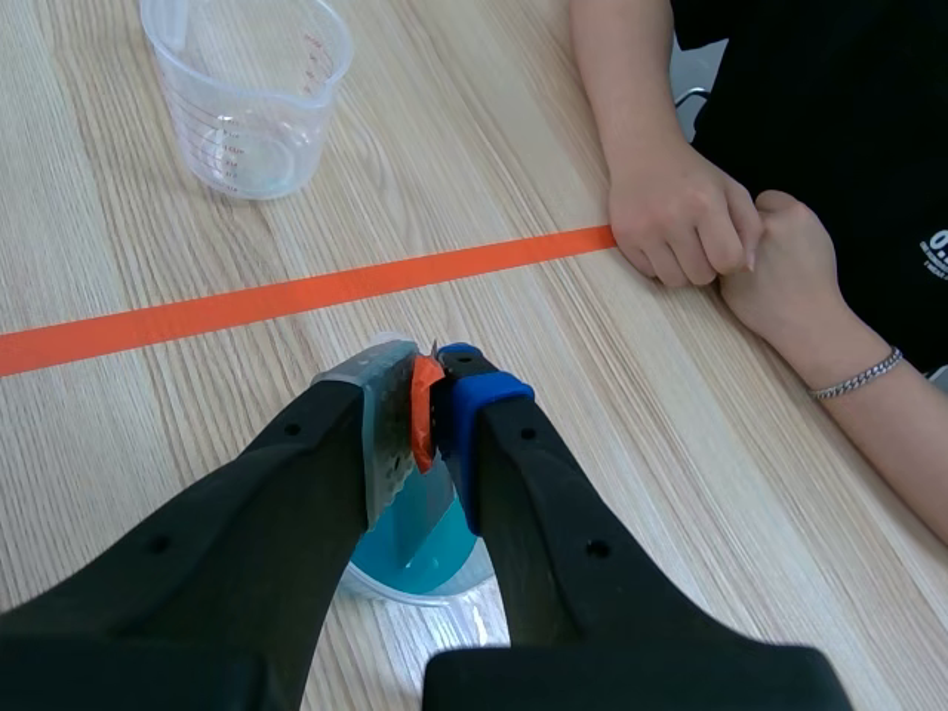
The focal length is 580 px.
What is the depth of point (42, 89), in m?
0.312
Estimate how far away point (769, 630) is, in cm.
33.3
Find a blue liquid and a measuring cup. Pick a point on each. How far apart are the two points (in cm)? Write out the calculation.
Blue liquid: at (446, 548), depth ≈ 25.4 cm
Measuring cup: at (252, 70), depth ≈ 32.8 cm
Difference across the image ≈ 27.3 cm
Depth difference = 32.8 - 25.4 = 7.4 cm
Total distance = sqrt(difference across the image^2 + depth difference^2) = sqrt(27.3^2 + 7.4^2) = 28.3 cm
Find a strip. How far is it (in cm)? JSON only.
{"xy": [70, 341], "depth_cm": 26.1}
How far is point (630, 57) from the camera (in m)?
0.466
